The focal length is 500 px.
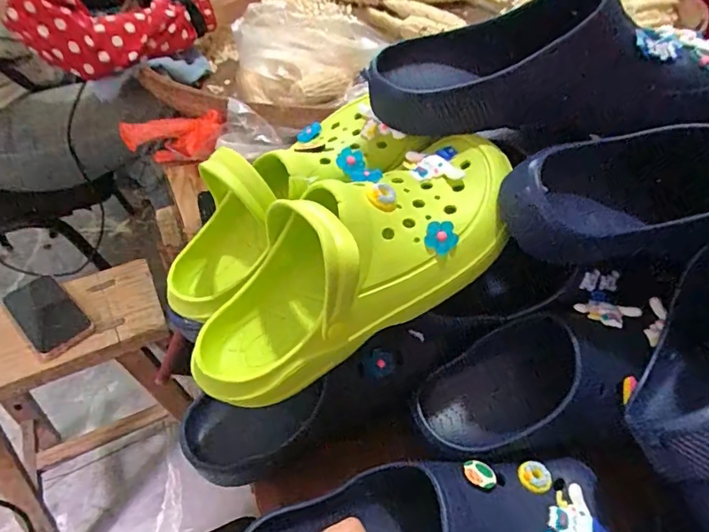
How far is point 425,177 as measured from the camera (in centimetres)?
39.5

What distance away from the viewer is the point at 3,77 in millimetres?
1011

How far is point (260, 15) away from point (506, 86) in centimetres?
64.4

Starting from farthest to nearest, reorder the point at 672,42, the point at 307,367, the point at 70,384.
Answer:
the point at 70,384 > the point at 672,42 > the point at 307,367

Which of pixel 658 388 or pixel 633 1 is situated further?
pixel 633 1

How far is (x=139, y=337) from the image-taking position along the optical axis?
0.747 m

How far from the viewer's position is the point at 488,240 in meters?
0.369

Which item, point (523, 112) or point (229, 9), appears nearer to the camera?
point (523, 112)

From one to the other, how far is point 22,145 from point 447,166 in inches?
40.87

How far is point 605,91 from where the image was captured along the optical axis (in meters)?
0.396

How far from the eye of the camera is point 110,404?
1.300 meters

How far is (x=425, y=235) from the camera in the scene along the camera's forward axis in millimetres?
360

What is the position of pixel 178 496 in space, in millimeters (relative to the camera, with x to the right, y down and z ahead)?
(-371, 486, 1046)

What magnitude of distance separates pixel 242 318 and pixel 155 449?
0.901m

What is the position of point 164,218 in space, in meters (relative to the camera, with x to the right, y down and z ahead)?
(-0.286, -0.071, 0.747)

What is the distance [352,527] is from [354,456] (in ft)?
0.386

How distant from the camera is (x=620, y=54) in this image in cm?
37.6

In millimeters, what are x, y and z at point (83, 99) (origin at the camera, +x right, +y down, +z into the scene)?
(-541, -334, 990)

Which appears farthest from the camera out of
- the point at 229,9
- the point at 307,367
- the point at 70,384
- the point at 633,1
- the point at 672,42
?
the point at 70,384

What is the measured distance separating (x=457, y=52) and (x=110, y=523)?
112.4 cm

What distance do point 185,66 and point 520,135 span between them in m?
0.727

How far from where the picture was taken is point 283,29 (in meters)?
0.769
